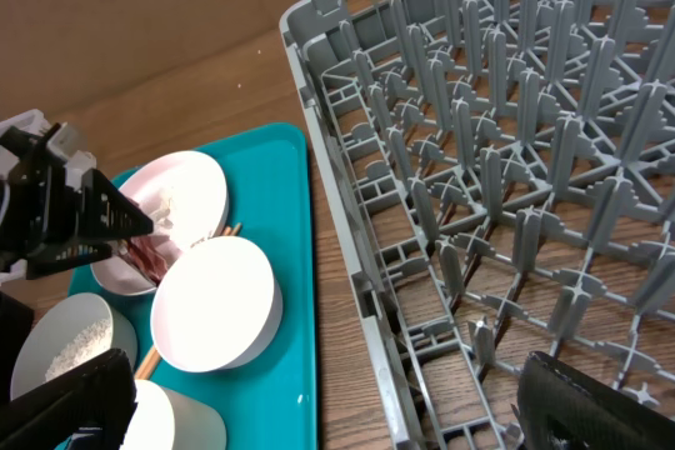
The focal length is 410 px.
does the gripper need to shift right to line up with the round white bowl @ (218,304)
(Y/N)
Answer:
N
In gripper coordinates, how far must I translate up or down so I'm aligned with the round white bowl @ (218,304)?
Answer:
0.157 metres down
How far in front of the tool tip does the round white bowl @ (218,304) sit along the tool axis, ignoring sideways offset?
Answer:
0.243 metres
